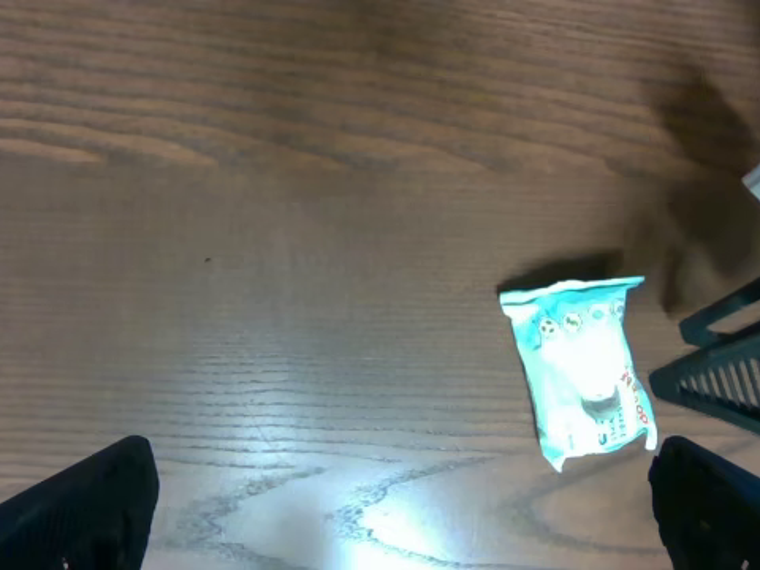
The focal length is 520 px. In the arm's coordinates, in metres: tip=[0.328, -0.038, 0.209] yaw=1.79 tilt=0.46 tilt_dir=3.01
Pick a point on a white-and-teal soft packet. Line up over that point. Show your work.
White-and-teal soft packet: pixel (591, 401)
Where the gripper would land: (335, 331)
Gap right in the picture ≈ 0.158 m
Gap up in the picture ≈ -0.042 m
Picture right, in the arm's axes = (cos(yaw), sin(yaw)) = (cos(1.79), sin(1.79)) = (-0.217, 0.976)
Picture up, in the arm's axes = (-sin(yaw), cos(yaw)) = (-0.976, -0.217)
Move = gap right · picture right + gap up · picture up = 0.158 · (-0.217, 0.976) + (-0.042) · (-0.976, -0.217) = (0.007, 0.163) m
Goal = tip + move = (0.328, -0.038) + (0.007, 0.163) = (0.335, 0.125) m
Length of the move = √(0.007² + 0.163²) = 0.163 m
Lined up before the move (within 0.02 m)? 0.163 ≥ 0.02, so no
